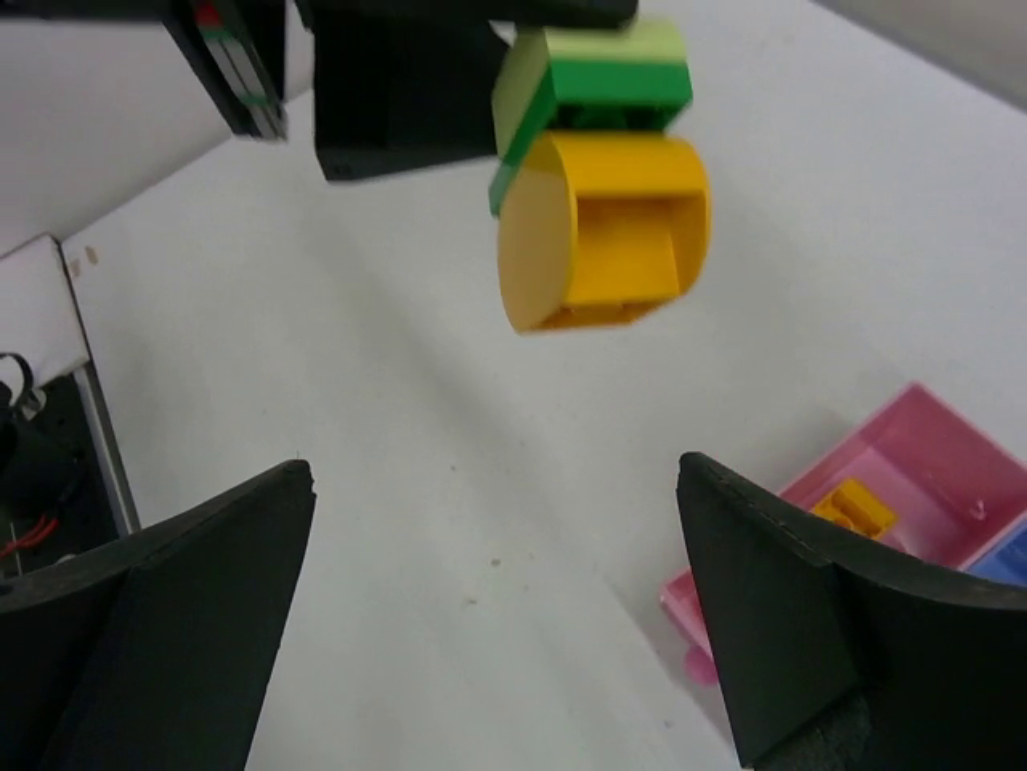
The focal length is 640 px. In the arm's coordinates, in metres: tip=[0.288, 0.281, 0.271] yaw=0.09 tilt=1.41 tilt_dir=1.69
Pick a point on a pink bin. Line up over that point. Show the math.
Pink bin: pixel (899, 481)
Where the gripper would land: (594, 642)
Gap right in the picture ~ 0.180 m
Gap up in the picture ~ 0.076 m
Picture right, in the arm's axes = (cos(yaw), sin(yaw)) = (cos(0.09), sin(0.09)) = (0.996, 0.090)
Picture up, in the arm's axes = (-sin(yaw), cos(yaw)) = (-0.090, 0.996)
Move = gap right * picture right + gap up * picture up = 0.180 * (0.996, 0.090) + 0.076 * (-0.090, 0.996) = (0.172, 0.092) m
Target = tip + move = (0.288, 0.281) + (0.172, 0.092) = (0.460, 0.373) m
Distance to move = sqrt(0.172**2 + 0.092**2) = 0.195 m
Lined up already (within 0.02 m)? 0.195 >= 0.02, so no
